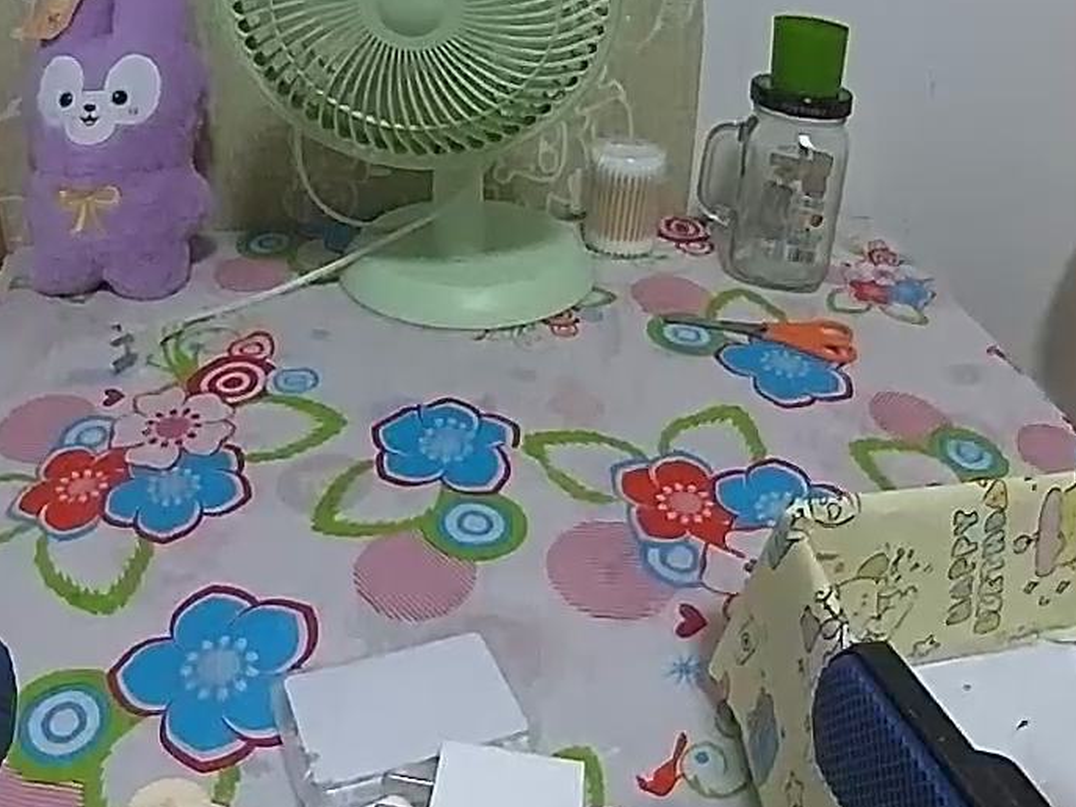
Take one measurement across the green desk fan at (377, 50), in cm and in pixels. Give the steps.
True size ≈ 20.4 cm
Edge pixels: (231, 36), (596, 73)
Size in the image = √((596 − 231)² + (73 − 36)²) = 367 px
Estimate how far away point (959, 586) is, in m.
0.32
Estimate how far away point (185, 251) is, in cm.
66.1
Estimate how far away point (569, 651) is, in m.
0.38
